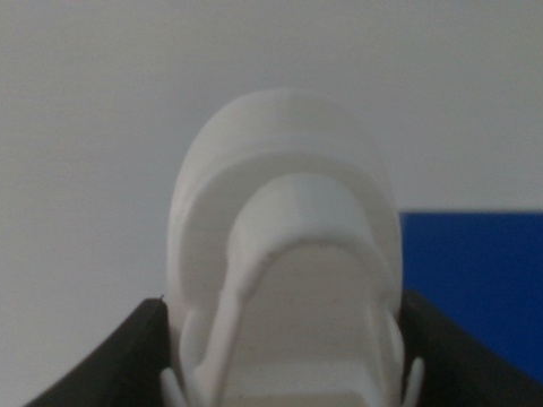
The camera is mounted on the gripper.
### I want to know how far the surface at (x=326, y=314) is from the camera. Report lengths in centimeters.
I'd say 10.0cm.

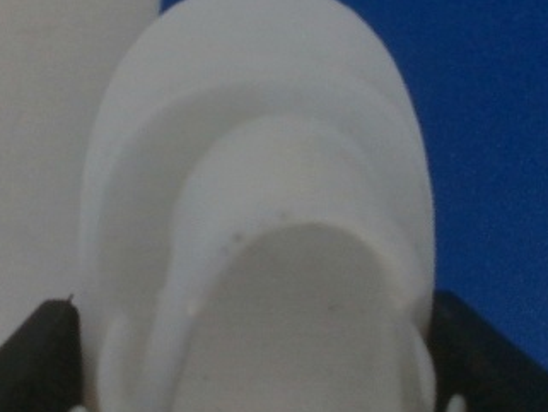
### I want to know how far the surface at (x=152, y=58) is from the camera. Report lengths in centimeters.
I'd say 15.2cm.

